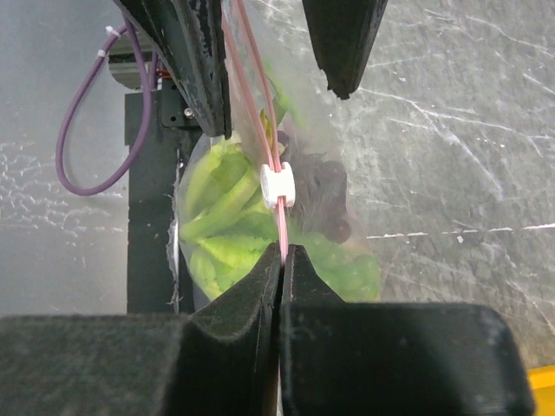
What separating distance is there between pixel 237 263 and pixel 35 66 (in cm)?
45.1

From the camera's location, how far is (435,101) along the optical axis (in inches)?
17.60

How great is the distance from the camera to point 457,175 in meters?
0.429

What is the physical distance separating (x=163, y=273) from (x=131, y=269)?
36 mm

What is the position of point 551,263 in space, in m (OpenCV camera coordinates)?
(0.311, 0.063, 0.404)

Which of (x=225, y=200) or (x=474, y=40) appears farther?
(x=474, y=40)

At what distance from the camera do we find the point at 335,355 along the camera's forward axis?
31 millimetres

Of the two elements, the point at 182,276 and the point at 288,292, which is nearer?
the point at 288,292

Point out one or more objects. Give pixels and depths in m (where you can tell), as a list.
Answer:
- zipper (281, 230)
- small white slider (278, 185): 0.129 m

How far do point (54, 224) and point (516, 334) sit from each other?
0.527 metres

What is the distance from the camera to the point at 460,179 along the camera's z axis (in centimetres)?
42.8

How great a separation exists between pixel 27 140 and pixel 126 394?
521 mm

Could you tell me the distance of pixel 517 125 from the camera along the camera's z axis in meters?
0.437

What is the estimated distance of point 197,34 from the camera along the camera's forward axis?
3.51 inches

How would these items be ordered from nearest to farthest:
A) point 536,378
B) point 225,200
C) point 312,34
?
point 312,34 < point 225,200 < point 536,378

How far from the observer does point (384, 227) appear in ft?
1.384

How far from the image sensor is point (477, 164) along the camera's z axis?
1.411 ft

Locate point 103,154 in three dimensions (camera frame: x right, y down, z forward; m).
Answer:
(-0.201, -0.062, 0.450)
